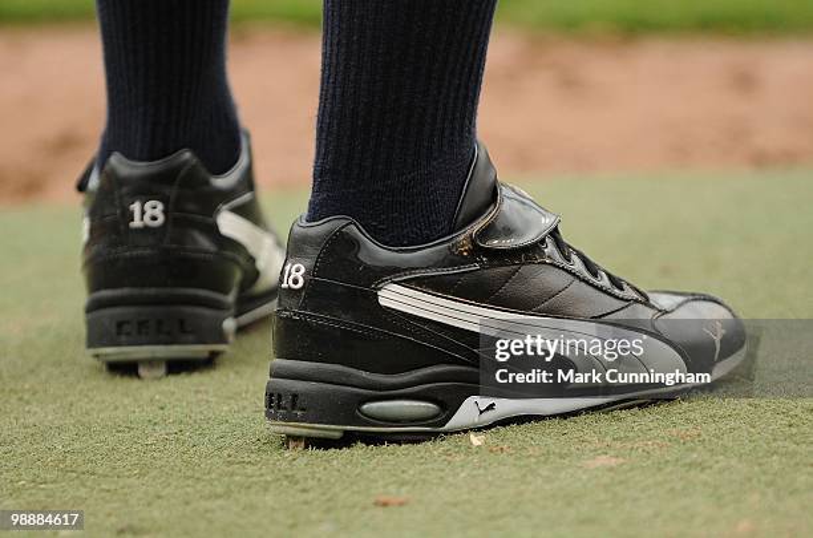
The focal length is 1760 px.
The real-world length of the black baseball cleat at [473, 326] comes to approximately 11.6 inches.
